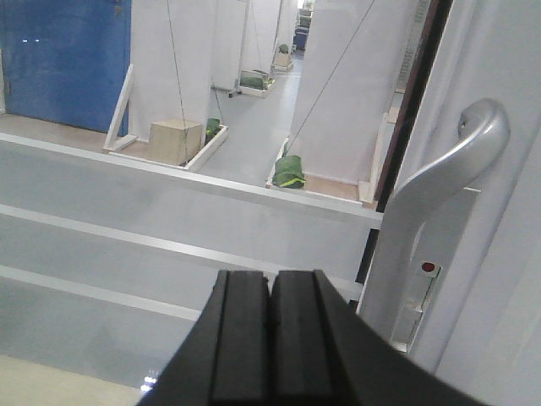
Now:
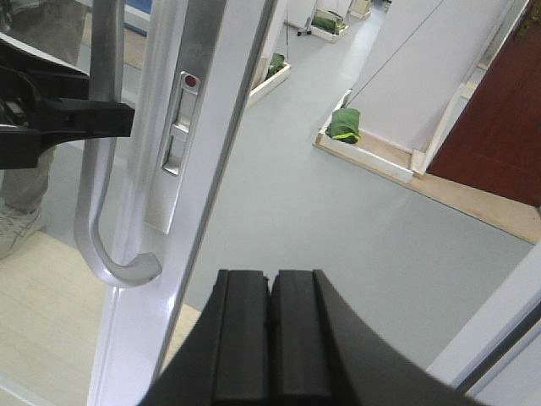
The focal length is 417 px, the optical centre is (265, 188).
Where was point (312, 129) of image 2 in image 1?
[259, 182]
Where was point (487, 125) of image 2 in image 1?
hidden
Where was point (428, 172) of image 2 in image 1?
[375, 199]
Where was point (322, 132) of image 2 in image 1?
[269, 183]
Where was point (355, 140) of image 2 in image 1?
[301, 184]
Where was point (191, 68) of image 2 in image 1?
moved
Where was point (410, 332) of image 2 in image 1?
hidden
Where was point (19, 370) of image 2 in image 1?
out of view
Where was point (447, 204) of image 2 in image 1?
hidden
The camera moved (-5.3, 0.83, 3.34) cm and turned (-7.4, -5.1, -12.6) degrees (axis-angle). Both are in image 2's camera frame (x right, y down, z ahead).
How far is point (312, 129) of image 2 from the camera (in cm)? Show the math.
Match in image 1: (259, 182)
Lens distortion: small
With the camera's turn undone = (259, 182) rotated by (7.4, 5.1, 12.6) degrees = (303, 131)
Shift in x = 303 − 312 = -9 px, too small to triangulate
Depth ≈ 283.1 cm
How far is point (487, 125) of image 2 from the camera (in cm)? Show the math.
Match in image 1: hidden, so can't triangulate
Depth ≈ 260.5 cm
